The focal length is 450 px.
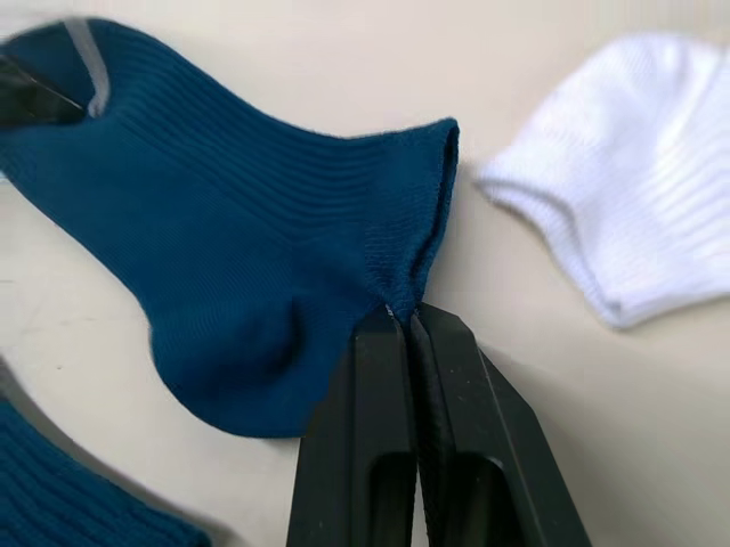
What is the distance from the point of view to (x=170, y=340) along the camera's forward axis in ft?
0.39

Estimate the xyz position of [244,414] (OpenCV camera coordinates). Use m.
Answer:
(-0.029, 0.034, 0.106)

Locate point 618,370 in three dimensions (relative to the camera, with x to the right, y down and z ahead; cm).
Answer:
(5.7, 2.2, 10.0)

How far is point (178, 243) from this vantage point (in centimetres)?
13.5

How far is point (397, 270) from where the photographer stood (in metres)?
0.10

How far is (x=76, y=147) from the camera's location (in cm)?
16.2

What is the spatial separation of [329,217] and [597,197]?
0.07 metres

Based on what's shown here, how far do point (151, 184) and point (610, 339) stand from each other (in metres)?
0.14

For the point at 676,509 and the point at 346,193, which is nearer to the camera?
the point at 676,509

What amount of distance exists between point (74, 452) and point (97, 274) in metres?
0.06

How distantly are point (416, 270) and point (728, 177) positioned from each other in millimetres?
82

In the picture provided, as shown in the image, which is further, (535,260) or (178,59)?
(178,59)

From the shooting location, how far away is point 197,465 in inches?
4.14

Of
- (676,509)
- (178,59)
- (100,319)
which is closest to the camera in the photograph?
(676,509)

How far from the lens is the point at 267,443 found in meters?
0.10

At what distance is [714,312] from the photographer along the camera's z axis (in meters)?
0.10

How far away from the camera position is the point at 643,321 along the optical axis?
104mm

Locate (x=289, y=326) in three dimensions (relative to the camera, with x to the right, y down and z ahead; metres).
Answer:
(-0.018, 0.013, 0.108)

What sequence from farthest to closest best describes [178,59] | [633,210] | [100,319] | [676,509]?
[178,59] → [100,319] → [633,210] → [676,509]

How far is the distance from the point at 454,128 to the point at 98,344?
0.12 meters

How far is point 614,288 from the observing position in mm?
103

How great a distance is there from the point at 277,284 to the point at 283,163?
0.04m
